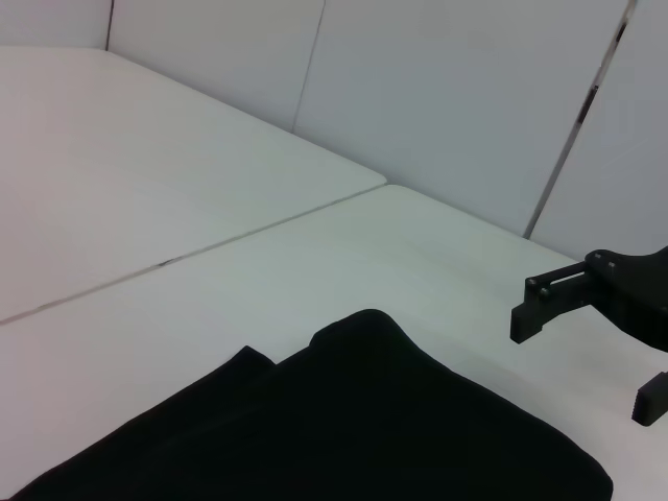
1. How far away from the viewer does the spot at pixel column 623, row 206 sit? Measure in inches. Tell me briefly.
Close to 31.0 in.
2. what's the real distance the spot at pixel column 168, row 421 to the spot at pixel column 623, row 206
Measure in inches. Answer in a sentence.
They're about 25.4 in apart.
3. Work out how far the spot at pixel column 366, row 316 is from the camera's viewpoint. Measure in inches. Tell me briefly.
Around 20.0 in.
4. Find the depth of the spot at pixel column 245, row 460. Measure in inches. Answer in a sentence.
That's 13.5 in.
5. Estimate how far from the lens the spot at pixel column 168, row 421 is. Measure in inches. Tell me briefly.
13.9 in from the camera.
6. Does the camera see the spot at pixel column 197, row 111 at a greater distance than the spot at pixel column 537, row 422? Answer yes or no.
yes
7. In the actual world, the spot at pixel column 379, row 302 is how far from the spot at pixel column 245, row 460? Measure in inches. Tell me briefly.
9.6 in
